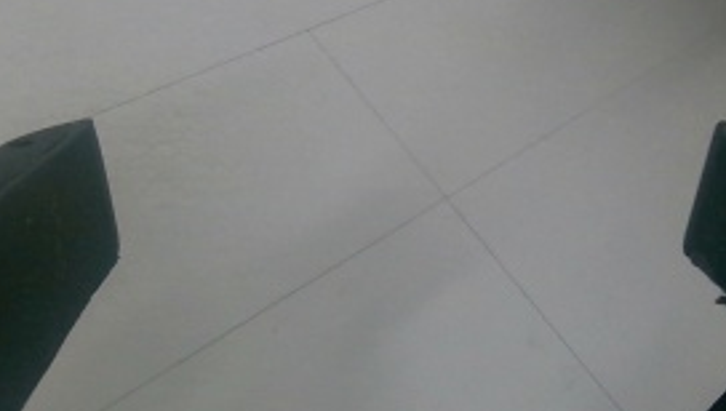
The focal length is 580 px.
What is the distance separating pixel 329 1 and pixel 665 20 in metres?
0.167

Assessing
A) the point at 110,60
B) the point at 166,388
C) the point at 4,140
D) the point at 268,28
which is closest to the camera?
the point at 166,388

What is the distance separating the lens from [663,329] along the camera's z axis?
204mm

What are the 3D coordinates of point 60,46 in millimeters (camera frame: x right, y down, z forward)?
(-114, -60, 216)

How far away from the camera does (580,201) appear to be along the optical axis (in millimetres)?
224

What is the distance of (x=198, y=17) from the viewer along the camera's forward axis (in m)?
0.234

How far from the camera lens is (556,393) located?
0.613 ft

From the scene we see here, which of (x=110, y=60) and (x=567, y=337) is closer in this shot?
(x=567, y=337)

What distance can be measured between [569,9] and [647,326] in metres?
0.154

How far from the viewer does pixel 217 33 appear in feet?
0.761

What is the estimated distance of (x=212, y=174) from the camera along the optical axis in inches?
7.97

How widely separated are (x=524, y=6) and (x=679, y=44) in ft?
0.258

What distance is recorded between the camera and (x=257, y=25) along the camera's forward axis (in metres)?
0.237

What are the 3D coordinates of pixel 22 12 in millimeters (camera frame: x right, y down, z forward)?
(-131, -75, 221)

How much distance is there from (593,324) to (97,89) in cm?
19.6

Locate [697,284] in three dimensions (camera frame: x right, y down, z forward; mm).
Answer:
(125, 29, 215)

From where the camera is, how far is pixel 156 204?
0.193 metres

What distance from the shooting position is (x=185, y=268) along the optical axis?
185 millimetres

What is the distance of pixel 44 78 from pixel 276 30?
8.9 centimetres

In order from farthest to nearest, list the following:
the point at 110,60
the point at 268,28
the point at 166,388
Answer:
the point at 268,28 > the point at 110,60 > the point at 166,388

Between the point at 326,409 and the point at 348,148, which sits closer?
the point at 326,409

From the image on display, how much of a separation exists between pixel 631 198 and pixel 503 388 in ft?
0.319

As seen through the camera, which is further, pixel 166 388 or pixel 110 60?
pixel 110 60
